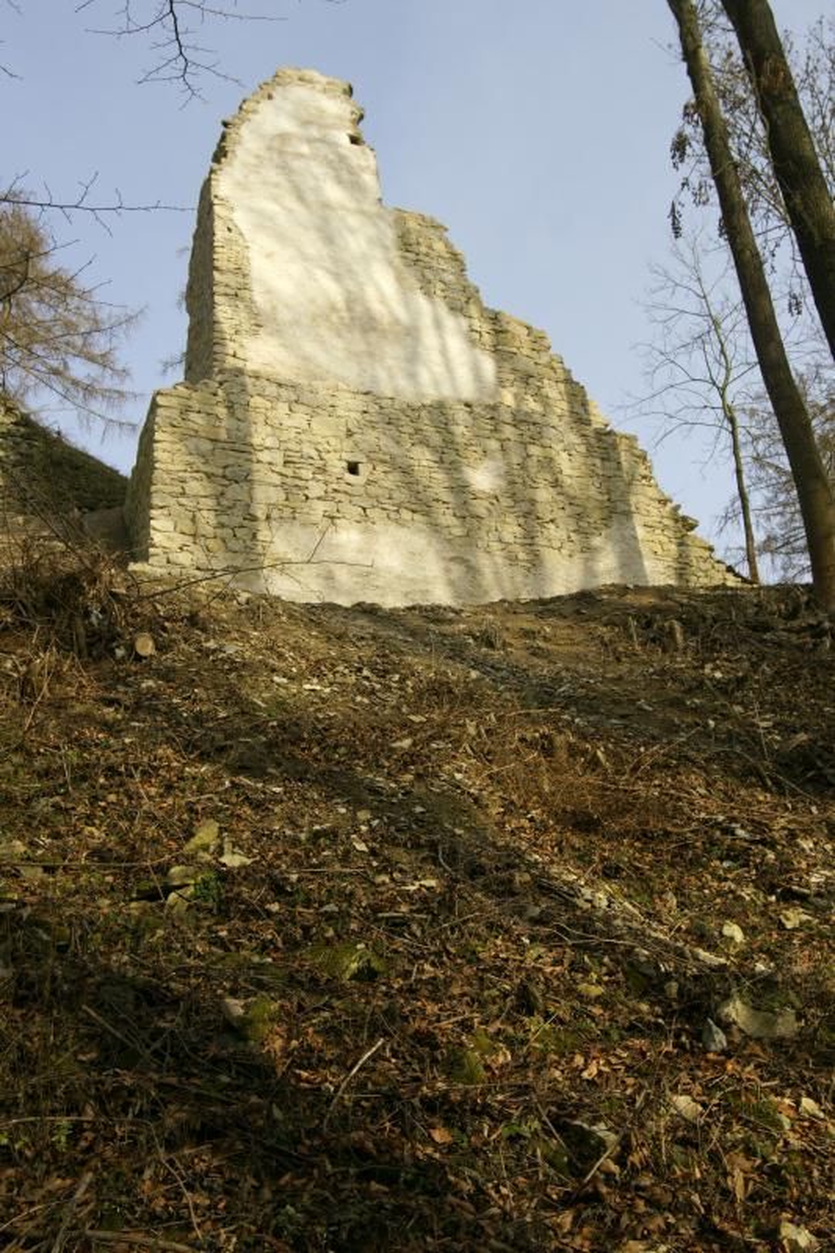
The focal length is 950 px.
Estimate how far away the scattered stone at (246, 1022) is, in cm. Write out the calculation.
Edges: (221, 1007), (278, 1007)
True size ~ 20.4 cm
Apparent size = 278 - 221 = 57 px
Depth = focal length * true size / apparent size = 950 * 20.4 / 57 = 340.0 cm
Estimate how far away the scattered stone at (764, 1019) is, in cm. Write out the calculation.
Edges: (718, 1011), (798, 1031)
True size ~ 31.3 cm
Apparent size = sqrt((798 - 718)**2 + (1031 - 1011)**2) = 82 px
Depth = focal length * true size / apparent size = 950 * 31.3 / 82 = 362.6 cm
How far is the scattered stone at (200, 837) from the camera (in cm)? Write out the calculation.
Edges: (213, 820), (188, 854)
True size ~ 20.1 cm
Apparent size = sqrt((213 - 188)**2 + (854 - 820)**2) = 42 px
Depth = focal length * true size / apparent size = 950 * 20.1 / 42 = 454.6 cm
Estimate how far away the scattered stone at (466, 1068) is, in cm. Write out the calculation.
Edges: (464, 1046), (464, 1085)
True size ~ 13.6 cm
Apparent size = 1085 - 1046 = 39 px
Depth = focal length * true size / apparent size = 950 * 13.6 / 39 = 331.3 cm
